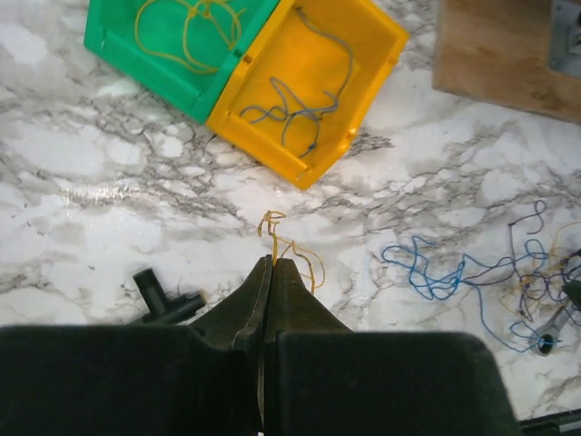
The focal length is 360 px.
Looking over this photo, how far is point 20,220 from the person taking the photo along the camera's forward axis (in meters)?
0.322

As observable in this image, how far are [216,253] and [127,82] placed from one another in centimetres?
19.1

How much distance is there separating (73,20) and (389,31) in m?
0.301

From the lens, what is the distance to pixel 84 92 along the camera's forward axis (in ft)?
1.100

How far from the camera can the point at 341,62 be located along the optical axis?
405 mm

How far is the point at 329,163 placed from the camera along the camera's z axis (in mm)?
341

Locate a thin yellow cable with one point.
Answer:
(292,245)

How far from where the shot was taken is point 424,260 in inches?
17.67

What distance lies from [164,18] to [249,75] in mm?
109

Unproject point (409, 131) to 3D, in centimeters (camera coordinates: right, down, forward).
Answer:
(14.5, -11.3, 43.9)

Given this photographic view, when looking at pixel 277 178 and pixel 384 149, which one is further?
pixel 384 149

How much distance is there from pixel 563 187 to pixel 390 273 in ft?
1.022

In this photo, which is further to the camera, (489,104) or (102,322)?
(489,104)

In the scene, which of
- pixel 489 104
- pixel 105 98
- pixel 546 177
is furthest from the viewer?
pixel 546 177

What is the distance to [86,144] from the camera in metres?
0.336

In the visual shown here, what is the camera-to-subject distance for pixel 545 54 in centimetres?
48.4

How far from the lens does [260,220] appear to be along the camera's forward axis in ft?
1.269

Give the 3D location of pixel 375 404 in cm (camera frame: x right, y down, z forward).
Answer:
(0.7, 1.5, 2.9)
